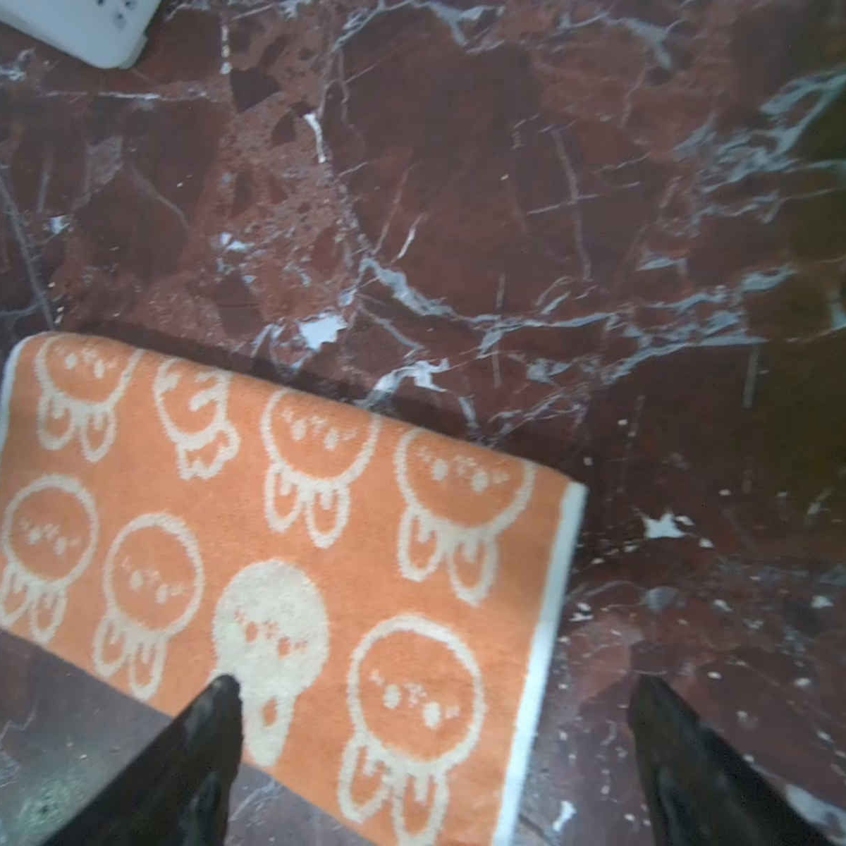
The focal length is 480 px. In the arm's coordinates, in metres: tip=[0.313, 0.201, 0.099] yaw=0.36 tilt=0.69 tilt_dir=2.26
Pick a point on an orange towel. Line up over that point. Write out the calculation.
Orange towel: pixel (219, 524)
Going straight down, the gripper lands at: (479, 620)
Gap right in the picture ≈ -0.107 m
Gap up in the picture ≈ 0.030 m
Picture right, in the arm's axes = (cos(yaw), sin(yaw)) = (cos(0.36), sin(0.36)) = (0.936, 0.352)
Picture up, in the arm's axes = (-sin(yaw), cos(yaw)) = (-0.352, 0.936)
Move = gap right × picture right + gap up × picture up = -0.107 × (0.936, 0.352) + 0.030 × (-0.352, 0.936) = (-0.111, -0.010) m
Goal = tip + move = (0.313, 0.201) + (-0.111, -0.010) = (0.202, 0.191) m
Distance to move = √((-0.111)² + (-0.010)²) = 0.111 m
Already lined up (within 0.02 m)? 0.111 ≥ 0.02, so no
